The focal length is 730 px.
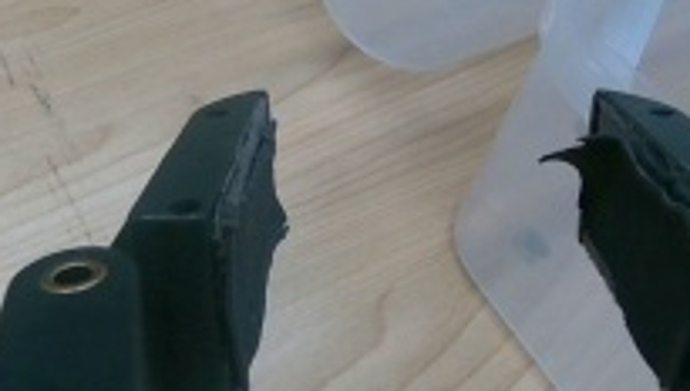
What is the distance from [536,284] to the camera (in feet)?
0.78

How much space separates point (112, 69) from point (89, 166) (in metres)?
0.04

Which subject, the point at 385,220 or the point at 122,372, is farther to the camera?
the point at 385,220

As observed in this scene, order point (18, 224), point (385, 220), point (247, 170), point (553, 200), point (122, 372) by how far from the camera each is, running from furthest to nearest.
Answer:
1. point (385, 220)
2. point (18, 224)
3. point (553, 200)
4. point (247, 170)
5. point (122, 372)

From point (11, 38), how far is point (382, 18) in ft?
0.44

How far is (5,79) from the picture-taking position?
252 mm

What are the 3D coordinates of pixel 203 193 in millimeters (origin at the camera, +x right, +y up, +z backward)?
(-16, 0, -83)

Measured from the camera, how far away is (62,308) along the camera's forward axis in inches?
2.78

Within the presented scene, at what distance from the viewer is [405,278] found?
23.7cm

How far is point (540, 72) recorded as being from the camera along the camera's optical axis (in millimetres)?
189

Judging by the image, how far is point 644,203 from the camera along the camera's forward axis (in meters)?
0.09

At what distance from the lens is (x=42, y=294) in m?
0.07

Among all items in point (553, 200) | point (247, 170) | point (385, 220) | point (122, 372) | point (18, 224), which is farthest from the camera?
point (385, 220)

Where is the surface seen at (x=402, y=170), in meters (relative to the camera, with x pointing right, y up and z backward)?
(0.021, 0.009, -0.262)

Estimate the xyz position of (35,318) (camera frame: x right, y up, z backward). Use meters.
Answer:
(-0.029, -0.011, -0.069)

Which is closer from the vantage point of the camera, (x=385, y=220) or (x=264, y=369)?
(x=264, y=369)

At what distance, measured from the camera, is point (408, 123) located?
275 mm

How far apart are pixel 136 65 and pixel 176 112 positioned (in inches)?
1.02

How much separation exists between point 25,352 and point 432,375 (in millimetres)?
169

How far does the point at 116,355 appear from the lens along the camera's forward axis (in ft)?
0.21

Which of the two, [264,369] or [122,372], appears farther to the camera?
[264,369]

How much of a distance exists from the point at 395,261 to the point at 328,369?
0.04 metres
